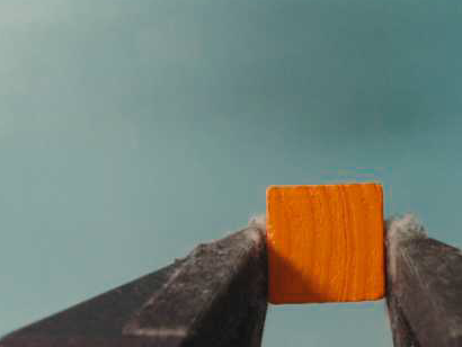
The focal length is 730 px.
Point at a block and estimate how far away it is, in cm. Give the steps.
Location: (325, 245)
Edges: (323, 185), (328, 302)
Size in the image = sqrt((328 - 323)**2 + (302 - 185)**2) = 117 px
Real size ~ 2.4 cm
Depth = focal length * real size / size in the image = 730 * 2.4 / 117 = 15.0 cm
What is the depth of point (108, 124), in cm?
32.1
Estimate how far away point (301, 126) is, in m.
0.318
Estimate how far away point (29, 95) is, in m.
0.324
